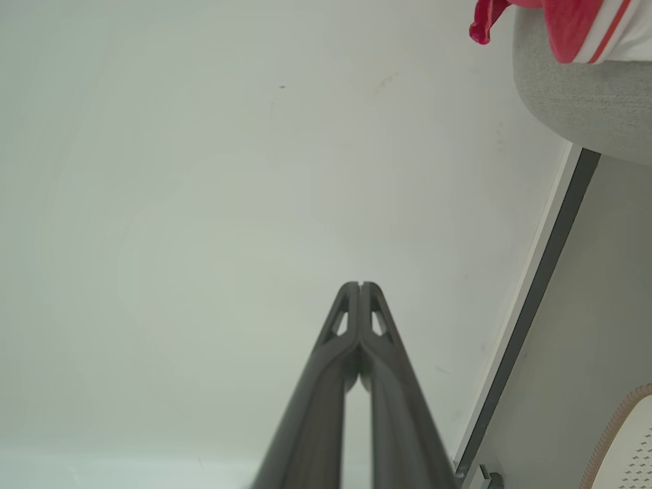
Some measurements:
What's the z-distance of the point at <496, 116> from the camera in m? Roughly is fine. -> approx. 0.56 metres
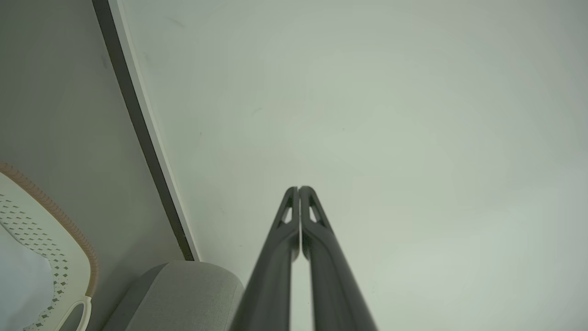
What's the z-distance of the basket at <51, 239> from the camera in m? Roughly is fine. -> approx. 0.33 metres
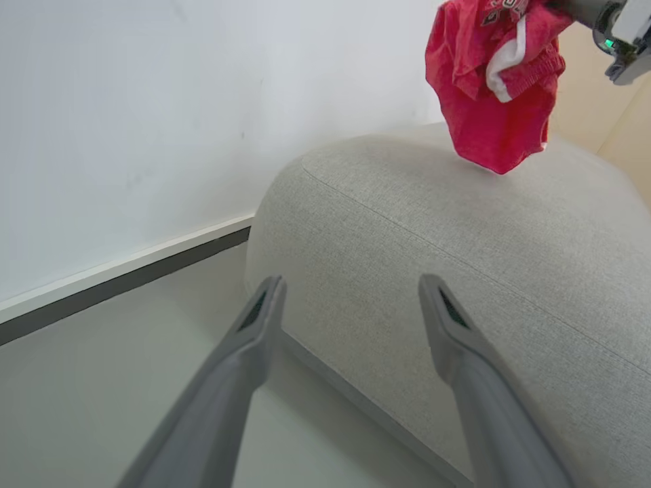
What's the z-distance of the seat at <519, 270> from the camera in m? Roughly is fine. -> approx. 0.31 metres
